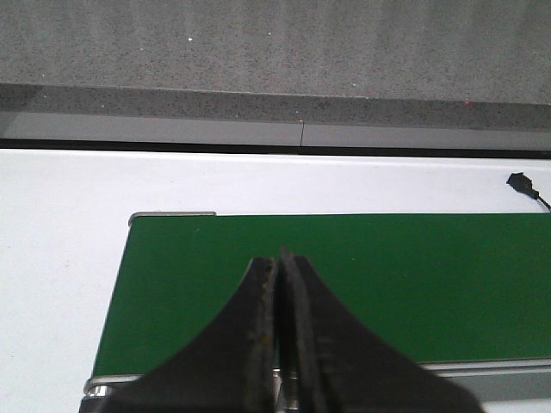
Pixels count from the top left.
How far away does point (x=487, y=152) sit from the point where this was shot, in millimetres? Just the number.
624
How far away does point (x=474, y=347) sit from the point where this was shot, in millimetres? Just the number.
316
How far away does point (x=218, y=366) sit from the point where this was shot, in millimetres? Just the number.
63
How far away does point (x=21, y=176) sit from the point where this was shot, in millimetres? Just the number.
527
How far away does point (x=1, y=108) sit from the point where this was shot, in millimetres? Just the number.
535
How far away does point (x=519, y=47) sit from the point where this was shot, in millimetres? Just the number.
682
